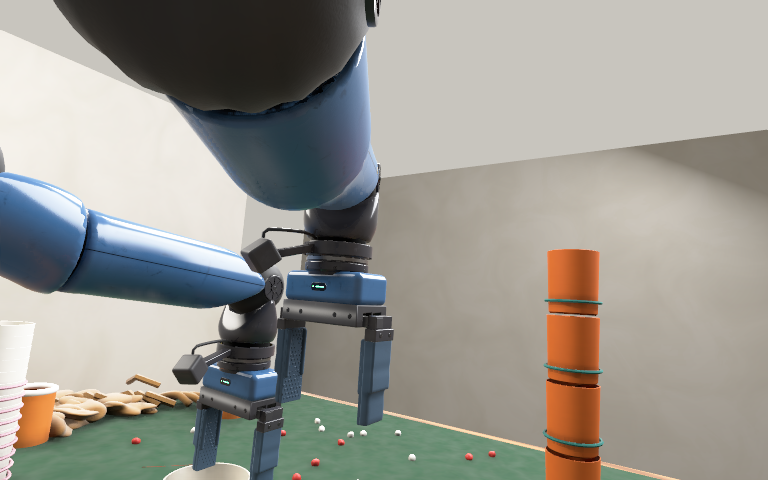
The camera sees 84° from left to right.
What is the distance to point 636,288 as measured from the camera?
262.6 cm

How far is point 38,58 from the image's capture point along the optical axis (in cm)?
202.8

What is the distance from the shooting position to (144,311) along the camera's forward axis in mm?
2407

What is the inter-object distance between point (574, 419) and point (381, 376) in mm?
537

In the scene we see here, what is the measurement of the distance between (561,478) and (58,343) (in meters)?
2.291

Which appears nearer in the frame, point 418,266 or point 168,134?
point 168,134

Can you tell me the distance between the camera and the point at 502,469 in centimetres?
99.4

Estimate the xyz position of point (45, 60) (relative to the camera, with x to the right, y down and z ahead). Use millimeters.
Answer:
(-1615, -857, 2051)

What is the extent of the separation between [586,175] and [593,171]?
48 mm

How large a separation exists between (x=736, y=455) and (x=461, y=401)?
155.1cm

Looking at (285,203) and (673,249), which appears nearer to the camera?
(285,203)

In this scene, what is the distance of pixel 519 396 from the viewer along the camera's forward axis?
290.4cm

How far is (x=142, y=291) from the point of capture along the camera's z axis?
0.402 meters

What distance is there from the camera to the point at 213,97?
125 millimetres

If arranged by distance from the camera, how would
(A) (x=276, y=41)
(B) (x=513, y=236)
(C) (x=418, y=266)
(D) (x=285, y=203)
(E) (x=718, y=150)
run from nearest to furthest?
(A) (x=276, y=41) < (D) (x=285, y=203) < (E) (x=718, y=150) < (B) (x=513, y=236) < (C) (x=418, y=266)

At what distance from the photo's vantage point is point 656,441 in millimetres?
2457

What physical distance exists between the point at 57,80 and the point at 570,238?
3.043 metres

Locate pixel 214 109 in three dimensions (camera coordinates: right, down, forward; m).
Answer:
(-0.055, -0.042, 0.140)

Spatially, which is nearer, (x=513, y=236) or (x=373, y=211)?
(x=373, y=211)

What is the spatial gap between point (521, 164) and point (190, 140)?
7.410 ft

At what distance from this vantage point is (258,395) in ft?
1.623

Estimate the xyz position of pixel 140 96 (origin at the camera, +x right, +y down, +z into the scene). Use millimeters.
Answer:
(-1370, -808, 2418)

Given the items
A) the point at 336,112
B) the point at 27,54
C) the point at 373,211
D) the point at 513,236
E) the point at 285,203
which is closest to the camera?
the point at 336,112
